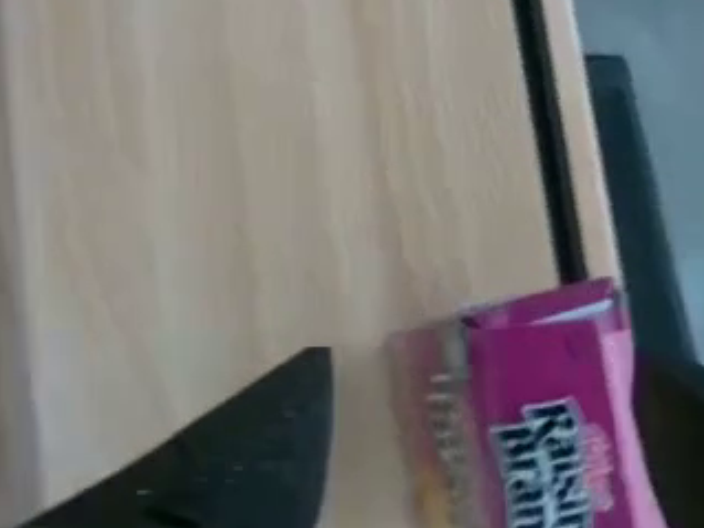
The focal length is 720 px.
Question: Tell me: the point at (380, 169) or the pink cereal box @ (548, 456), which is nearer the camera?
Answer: pink cereal box @ (548, 456)

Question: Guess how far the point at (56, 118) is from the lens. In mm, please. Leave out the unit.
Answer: 277

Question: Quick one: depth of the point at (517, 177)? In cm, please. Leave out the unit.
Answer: 28.4

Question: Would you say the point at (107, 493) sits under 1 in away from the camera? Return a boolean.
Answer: false

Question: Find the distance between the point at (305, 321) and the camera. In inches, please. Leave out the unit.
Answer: 10.7

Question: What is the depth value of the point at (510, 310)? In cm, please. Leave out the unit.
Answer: 15.1

